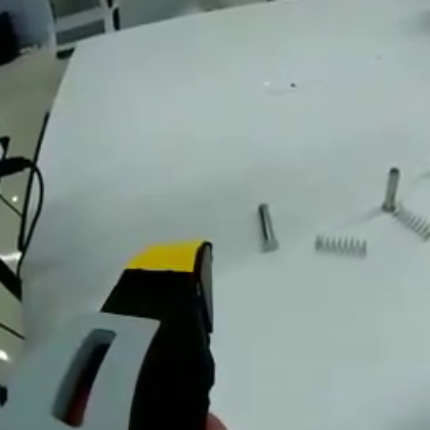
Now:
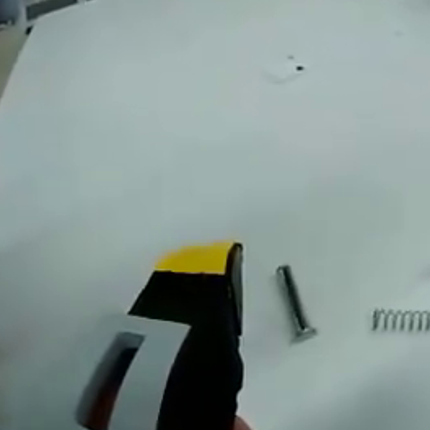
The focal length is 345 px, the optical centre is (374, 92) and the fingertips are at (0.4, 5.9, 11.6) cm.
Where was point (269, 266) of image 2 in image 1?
[252, 207]
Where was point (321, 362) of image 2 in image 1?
[278, 266]
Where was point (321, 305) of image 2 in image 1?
[284, 232]
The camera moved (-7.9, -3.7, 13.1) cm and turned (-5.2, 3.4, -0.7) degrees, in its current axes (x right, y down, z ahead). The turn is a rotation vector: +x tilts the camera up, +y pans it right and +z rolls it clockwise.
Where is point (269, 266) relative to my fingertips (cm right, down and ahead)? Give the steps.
Match in image 1: (252, 207)
Lens distortion: too large to triangulate
Estimated depth ~ 23.3 cm
Right of the camera ~ -8.1 cm
Down from the camera ~ 13.4 cm
From the fingertips = (right, down, depth) - fingertips = (-8.1, 13.4, 23.3) - (0.4, 5.9, 11.6) = (-8.5, 7.5, 11.7) cm
Between the fingers? no
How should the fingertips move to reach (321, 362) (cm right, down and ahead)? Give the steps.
Match in image 1: (278, 266)
Lens distortion: too large to triangulate
Estimated depth ~ 17.6 cm
Right of the camera ~ -3.5 cm
Down from the camera ~ 18.0 cm
From the fingertips = (right, down, depth) - fingertips = (-3.5, 18.0, 17.6) - (0.4, 5.9, 11.6) = (-3.9, 12.1, 6.0) cm
Between the fingers? no
